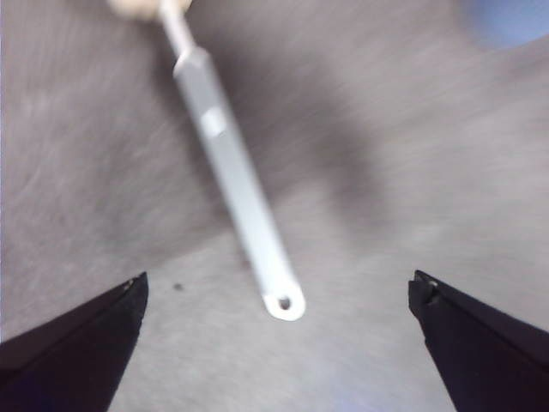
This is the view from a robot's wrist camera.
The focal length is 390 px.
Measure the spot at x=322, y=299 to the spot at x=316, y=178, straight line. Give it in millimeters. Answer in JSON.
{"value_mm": 77}
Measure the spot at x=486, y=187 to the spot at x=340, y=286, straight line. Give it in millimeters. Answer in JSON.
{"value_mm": 120}
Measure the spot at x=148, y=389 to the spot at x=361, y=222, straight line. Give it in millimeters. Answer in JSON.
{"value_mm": 187}
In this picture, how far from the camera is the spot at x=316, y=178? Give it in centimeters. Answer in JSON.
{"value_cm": 25.5}
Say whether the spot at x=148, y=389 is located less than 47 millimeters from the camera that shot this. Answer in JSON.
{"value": false}
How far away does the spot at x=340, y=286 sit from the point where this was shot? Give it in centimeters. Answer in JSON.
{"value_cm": 24.9}
